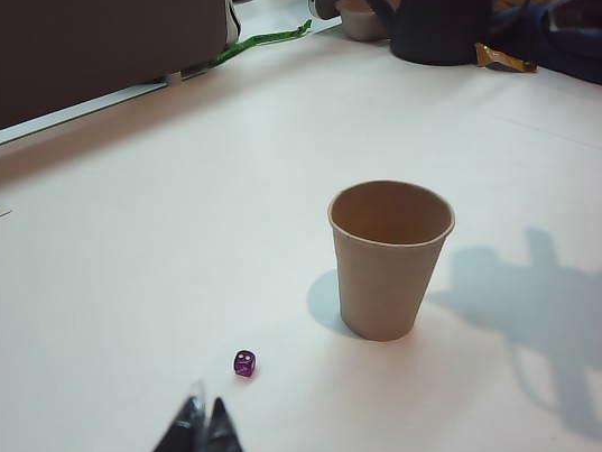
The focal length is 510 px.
> For a robot that picked up the dark vessel at (440, 1), which way would it carry it to reach the purple dice at (243, 365), left or right in the frame?
left
> relative to the purple dice at (243, 365), is the small bowl at (367, 17) left or right in the picture?
right
> Which direction, right or left, would a robot push the purple dice at (243, 365) to get it to the paper cup at (389, 259)?
right
